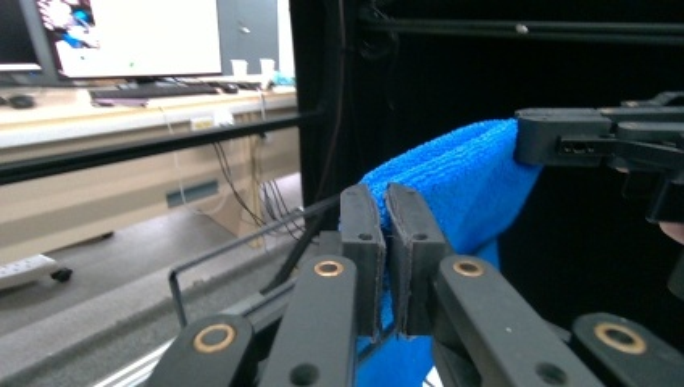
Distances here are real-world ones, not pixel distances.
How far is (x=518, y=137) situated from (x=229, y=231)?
179.7 centimetres

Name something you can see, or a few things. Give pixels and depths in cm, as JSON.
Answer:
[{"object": "towel", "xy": [460, 186], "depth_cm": 15.3}]

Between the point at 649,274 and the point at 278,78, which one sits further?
the point at 278,78

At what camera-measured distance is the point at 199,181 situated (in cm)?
139.8

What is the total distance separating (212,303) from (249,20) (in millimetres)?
4000

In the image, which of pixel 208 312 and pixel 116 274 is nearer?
pixel 208 312

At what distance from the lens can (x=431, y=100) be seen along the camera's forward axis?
4.169ft

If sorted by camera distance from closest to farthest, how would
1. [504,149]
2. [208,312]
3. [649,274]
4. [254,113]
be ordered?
[504,149], [649,274], [208,312], [254,113]

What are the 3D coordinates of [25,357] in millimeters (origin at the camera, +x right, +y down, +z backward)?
(-1026, 528, -1126)

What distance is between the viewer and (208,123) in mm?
1338

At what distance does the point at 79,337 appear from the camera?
3.925 ft

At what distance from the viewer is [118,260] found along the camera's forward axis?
1591 mm

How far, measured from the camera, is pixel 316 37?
1248 mm

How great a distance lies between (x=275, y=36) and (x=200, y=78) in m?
3.362

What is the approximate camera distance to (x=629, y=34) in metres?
0.787

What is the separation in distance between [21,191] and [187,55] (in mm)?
816

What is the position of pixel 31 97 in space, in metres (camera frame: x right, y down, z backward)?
(-1.000, -0.310, -1.117)

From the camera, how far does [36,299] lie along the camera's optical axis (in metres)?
1.351
